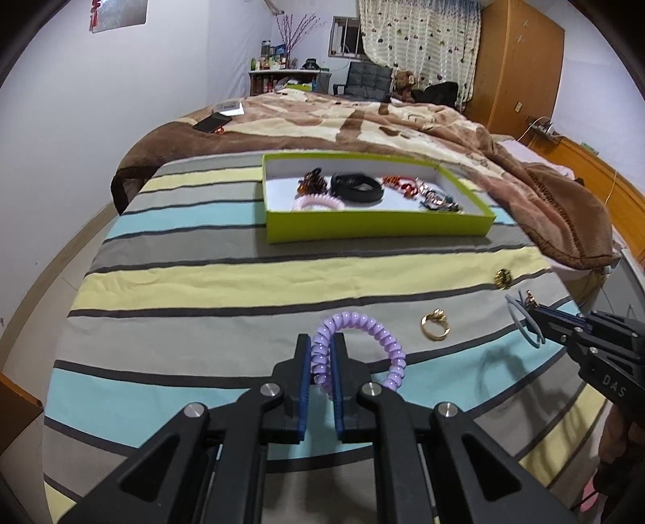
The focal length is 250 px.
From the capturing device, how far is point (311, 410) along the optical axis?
126 millimetres

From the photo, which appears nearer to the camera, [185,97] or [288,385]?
[288,385]

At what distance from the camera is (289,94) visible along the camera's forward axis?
118.9 cm

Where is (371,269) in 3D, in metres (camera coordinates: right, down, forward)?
(0.044, -0.006, 0.204)

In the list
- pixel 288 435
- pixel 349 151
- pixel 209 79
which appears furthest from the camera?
pixel 209 79

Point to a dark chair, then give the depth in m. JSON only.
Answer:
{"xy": [369, 79], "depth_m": 1.833}

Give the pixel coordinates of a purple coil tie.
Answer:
[375, 335]

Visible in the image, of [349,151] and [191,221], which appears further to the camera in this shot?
[349,151]

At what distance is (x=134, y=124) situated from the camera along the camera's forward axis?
95.5 centimetres

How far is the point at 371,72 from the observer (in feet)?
5.867

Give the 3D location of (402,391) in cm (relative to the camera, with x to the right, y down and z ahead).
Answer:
(5.1, 7.0, 13.5)

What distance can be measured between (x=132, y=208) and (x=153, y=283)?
160 millimetres

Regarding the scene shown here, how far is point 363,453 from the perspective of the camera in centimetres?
10.9

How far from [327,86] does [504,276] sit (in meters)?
2.586

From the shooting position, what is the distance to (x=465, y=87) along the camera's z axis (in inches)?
61.99

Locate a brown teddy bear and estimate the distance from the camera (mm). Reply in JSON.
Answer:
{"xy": [405, 81], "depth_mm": 1712}

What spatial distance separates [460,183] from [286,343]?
0.331m

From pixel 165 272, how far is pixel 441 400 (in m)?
0.231

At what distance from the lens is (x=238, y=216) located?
0.245 m

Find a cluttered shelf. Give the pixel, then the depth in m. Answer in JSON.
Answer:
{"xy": [278, 77], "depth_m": 1.902}

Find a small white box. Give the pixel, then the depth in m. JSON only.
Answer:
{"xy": [229, 107], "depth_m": 0.757}

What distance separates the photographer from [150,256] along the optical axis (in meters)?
0.194
